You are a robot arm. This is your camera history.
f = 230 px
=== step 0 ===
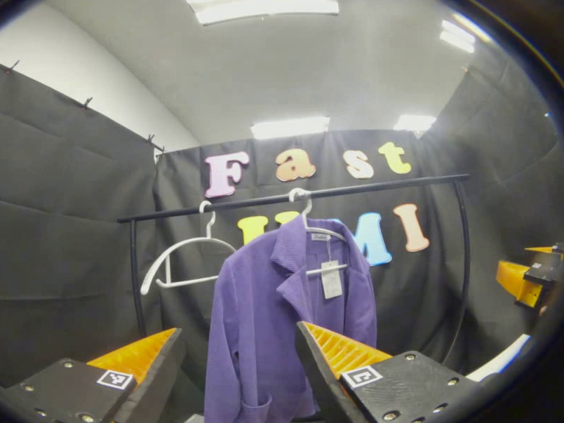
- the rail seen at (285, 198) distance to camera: 19 inches
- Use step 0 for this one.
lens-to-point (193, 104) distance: 101 inches
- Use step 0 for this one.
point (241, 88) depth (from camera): 95 inches
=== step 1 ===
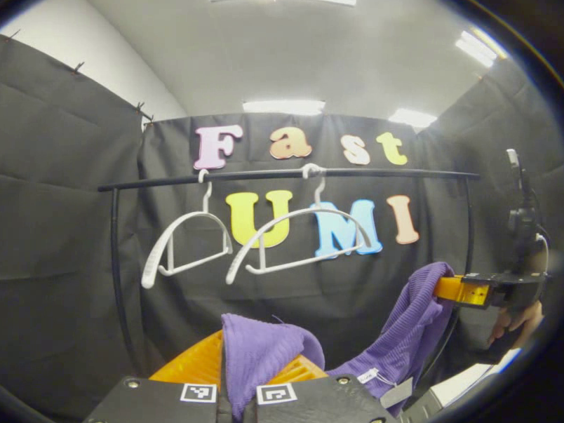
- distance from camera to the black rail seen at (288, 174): 17 inches
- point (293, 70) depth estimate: 89 inches
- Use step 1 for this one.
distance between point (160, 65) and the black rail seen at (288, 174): 111 inches
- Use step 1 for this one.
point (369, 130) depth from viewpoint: 49 inches
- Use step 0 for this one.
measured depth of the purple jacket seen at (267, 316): 14 inches
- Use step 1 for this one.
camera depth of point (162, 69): 78 inches
